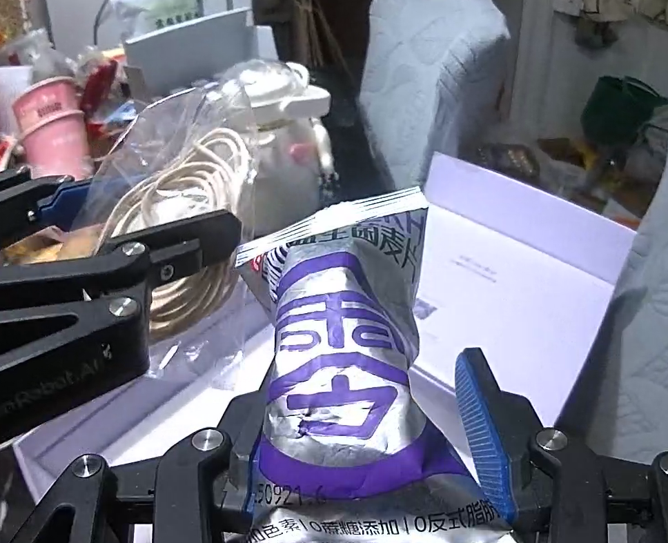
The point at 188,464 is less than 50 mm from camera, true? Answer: No
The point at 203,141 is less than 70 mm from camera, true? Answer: No
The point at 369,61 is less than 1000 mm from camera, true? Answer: Yes
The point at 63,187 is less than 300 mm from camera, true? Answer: Yes
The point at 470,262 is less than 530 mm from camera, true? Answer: Yes
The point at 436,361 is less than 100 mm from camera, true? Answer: No
